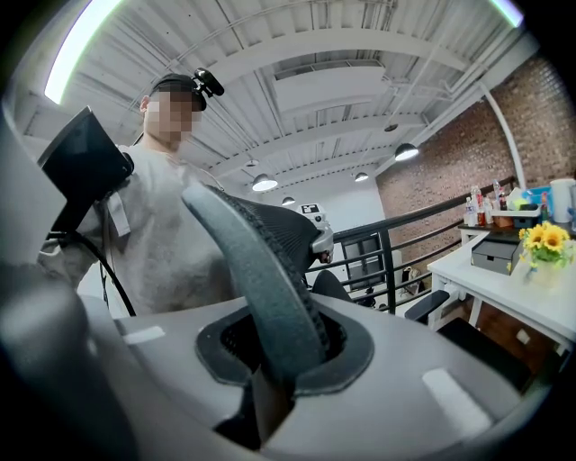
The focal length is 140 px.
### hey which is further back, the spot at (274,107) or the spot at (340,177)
the spot at (340,177)

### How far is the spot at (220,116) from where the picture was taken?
1.6 metres

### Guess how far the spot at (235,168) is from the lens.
2.8 metres

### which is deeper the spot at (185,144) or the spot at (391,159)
the spot at (391,159)

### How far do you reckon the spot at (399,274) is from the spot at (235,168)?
7.0 metres

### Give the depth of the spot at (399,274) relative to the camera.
4.7 metres

